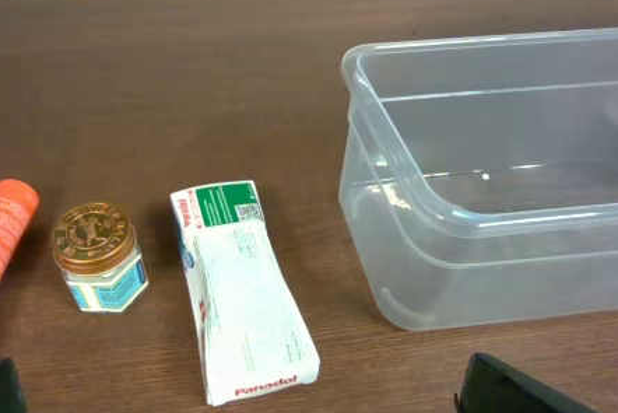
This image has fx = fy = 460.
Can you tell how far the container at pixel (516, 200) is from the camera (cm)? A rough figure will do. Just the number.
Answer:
31
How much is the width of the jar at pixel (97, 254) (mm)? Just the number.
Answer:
38
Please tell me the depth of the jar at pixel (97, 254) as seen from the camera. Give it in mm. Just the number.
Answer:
215
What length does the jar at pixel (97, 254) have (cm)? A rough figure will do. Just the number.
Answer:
6
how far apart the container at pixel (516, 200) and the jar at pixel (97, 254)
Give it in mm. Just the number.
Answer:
272
